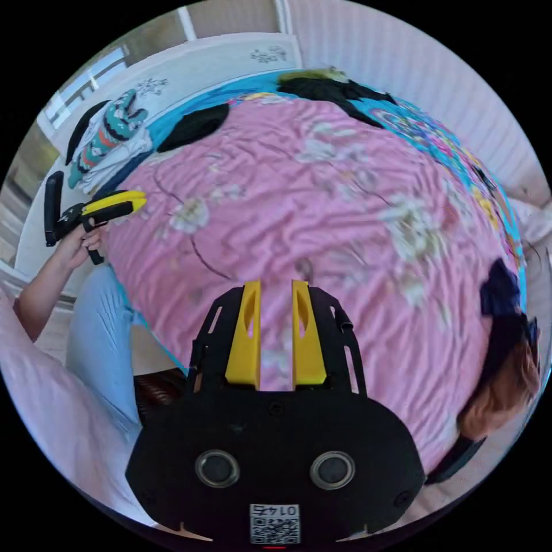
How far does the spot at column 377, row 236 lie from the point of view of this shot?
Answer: approximately 23.7 centimetres
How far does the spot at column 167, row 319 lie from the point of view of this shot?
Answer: approximately 22.4 centimetres
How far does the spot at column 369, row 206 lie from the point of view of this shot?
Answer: approximately 25.7 centimetres
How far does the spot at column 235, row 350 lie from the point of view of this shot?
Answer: approximately 6.8 centimetres
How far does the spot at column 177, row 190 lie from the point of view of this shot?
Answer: approximately 28.5 centimetres
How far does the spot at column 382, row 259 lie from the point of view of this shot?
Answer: approximately 22.6 centimetres
